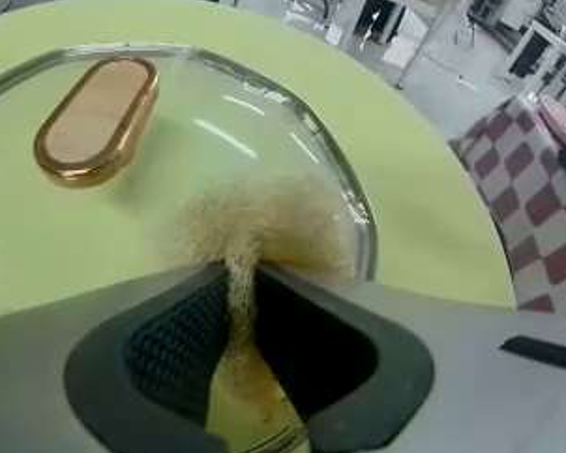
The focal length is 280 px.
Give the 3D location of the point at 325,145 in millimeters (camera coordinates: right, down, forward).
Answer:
(34, -62, 217)

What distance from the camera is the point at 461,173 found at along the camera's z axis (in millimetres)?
262

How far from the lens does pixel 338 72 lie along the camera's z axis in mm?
289

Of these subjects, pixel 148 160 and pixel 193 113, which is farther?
pixel 193 113

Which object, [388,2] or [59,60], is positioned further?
[388,2]

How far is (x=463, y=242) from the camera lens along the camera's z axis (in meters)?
0.221

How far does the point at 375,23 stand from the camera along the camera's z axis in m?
2.183

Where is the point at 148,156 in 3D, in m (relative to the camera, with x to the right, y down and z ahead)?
(-0.089, -0.043, 0.172)

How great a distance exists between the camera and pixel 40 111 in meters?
0.152

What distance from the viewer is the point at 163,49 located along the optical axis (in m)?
0.213

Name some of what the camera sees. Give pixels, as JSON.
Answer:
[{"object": "tan scrubber", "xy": [261, 214]}]

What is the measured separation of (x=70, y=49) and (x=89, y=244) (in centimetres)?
18.7

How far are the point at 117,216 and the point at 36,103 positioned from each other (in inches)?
4.80

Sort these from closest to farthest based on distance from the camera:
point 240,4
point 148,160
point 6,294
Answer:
point 6,294
point 148,160
point 240,4

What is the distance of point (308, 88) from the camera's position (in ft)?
0.841

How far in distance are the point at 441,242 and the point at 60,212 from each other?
10.10 inches

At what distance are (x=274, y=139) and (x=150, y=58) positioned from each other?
14.4 centimetres

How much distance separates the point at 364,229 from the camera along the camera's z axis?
0.188m
